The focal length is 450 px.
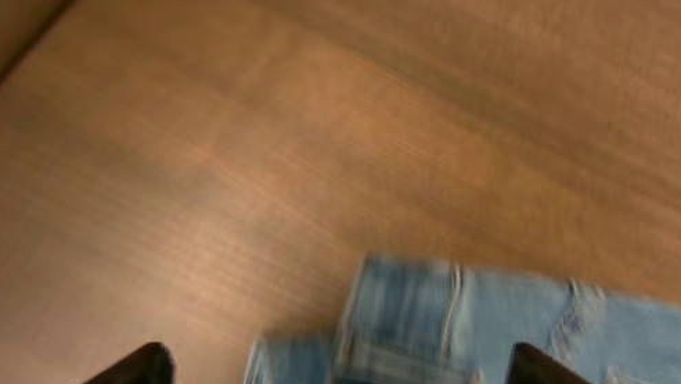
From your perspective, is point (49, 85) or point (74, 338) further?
point (49, 85)

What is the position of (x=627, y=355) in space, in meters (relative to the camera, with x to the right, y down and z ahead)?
(0.143, 0.082, 0.219)

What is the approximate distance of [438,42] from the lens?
24.8 cm

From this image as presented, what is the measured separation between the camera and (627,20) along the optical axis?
0.275 m

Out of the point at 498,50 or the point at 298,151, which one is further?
the point at 498,50

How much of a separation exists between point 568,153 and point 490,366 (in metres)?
0.122

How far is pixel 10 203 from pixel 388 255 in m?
0.168

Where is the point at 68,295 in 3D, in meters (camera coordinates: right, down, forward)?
(-0.114, 0.044, 0.187)

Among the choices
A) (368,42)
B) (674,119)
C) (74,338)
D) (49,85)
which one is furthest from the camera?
(674,119)

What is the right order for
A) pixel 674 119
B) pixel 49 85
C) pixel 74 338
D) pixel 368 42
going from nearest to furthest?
1. pixel 74 338
2. pixel 49 85
3. pixel 368 42
4. pixel 674 119

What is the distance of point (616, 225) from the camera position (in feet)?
0.779

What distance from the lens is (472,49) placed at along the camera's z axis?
251 millimetres

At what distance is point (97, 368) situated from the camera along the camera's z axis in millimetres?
182

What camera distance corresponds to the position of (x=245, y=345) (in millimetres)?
193

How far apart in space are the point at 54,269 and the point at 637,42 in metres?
0.336

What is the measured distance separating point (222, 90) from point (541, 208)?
6.81 inches

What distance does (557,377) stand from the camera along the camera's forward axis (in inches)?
2.96

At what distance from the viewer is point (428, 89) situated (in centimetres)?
23.9

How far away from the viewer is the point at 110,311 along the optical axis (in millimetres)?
188

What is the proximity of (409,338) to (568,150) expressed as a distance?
13.5 cm

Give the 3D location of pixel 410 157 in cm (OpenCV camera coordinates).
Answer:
(3.5, -1.7, 22.8)

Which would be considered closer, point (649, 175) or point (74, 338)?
point (74, 338)

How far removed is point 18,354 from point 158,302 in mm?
56
